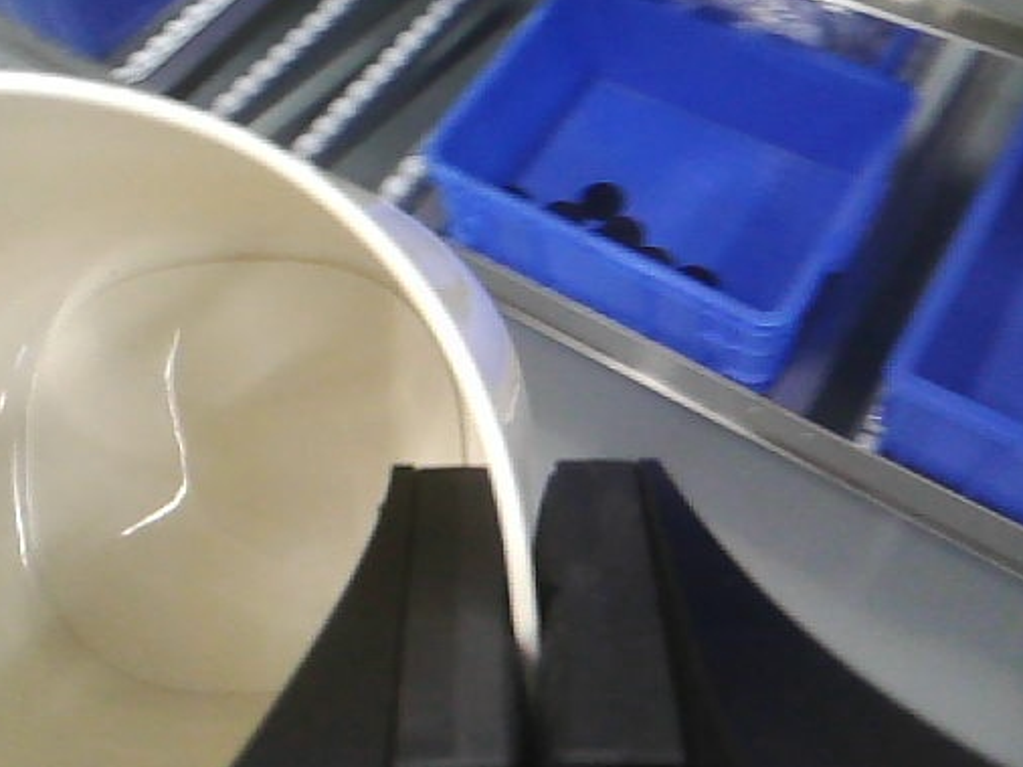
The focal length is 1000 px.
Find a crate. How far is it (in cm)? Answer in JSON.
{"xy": [666, 177], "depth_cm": 118.6}
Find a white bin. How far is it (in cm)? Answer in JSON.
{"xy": [142, 417], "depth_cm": 20.7}
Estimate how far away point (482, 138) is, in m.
1.15
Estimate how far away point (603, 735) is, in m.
0.08
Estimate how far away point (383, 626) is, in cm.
8.9
